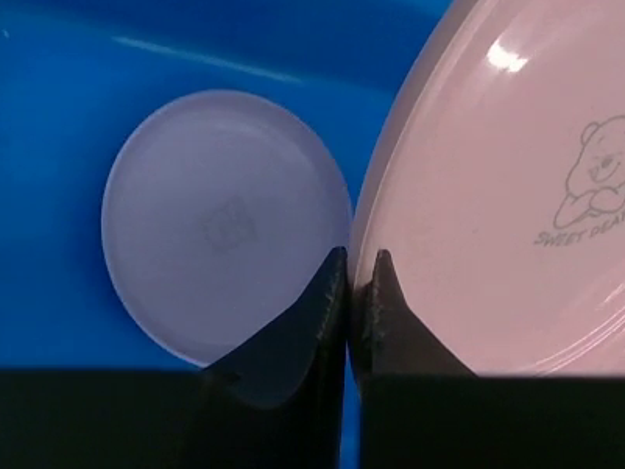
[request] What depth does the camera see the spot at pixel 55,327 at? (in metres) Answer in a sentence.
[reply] Looking through the camera, the spot at pixel 55,327 is about 0.392 m away.
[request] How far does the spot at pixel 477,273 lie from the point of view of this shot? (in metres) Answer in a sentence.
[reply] From the lens, the spot at pixel 477,273 is about 0.177 m away.
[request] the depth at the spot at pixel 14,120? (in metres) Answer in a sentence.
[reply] The distance between the lens and the spot at pixel 14,120 is 0.387 m.
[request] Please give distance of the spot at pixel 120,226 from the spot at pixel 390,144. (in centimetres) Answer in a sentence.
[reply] The vector from the spot at pixel 120,226 to the spot at pixel 390,144 has a length of 32.1 cm.
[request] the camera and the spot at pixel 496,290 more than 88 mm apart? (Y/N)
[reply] Y
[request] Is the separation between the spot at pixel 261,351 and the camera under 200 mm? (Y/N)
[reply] Y
